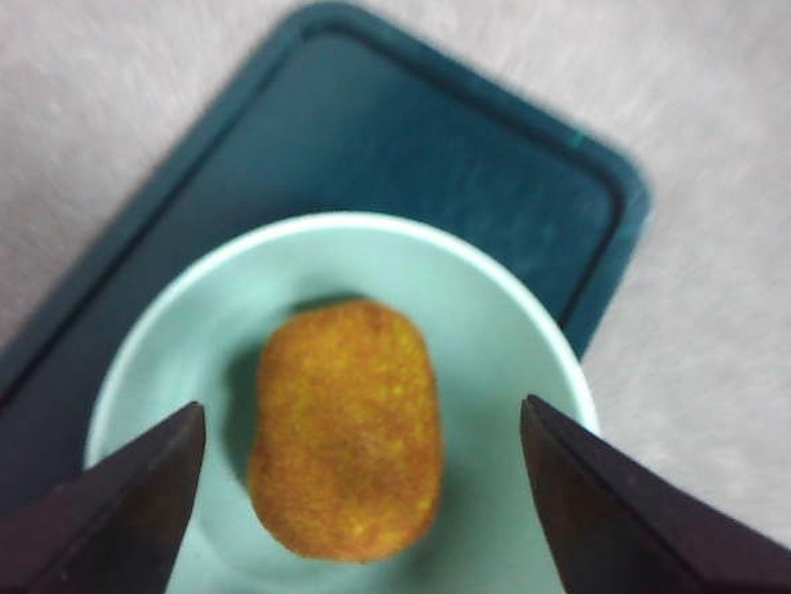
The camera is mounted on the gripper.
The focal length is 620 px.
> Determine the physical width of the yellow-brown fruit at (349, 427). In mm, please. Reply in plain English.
To fit around the yellow-brown fruit at (349, 427), the fingers should spread 51 mm.
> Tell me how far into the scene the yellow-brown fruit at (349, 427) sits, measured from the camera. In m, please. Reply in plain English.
The range from the camera to the yellow-brown fruit at (349, 427) is 0.161 m.
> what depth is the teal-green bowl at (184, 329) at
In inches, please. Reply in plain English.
The distance from the camera to the teal-green bowl at (184, 329) is 6.7 in.
